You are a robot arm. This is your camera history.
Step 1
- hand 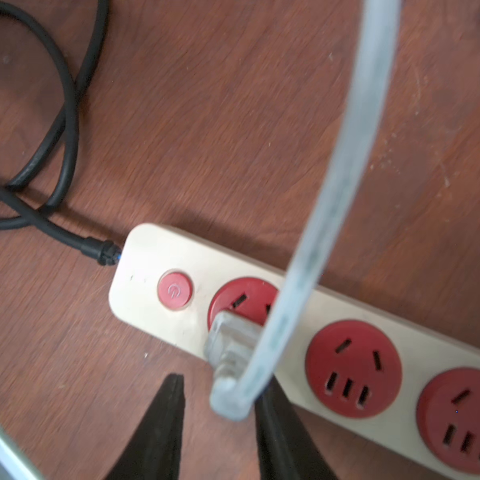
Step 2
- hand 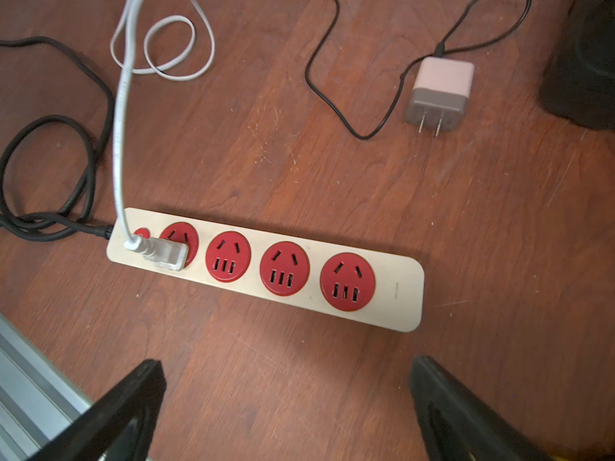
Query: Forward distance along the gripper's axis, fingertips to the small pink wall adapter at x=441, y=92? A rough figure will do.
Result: 6 in
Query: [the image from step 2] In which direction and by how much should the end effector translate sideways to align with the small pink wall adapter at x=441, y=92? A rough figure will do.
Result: right: 5 in
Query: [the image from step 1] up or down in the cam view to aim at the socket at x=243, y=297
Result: up
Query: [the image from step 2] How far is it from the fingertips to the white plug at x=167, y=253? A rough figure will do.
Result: 5 in
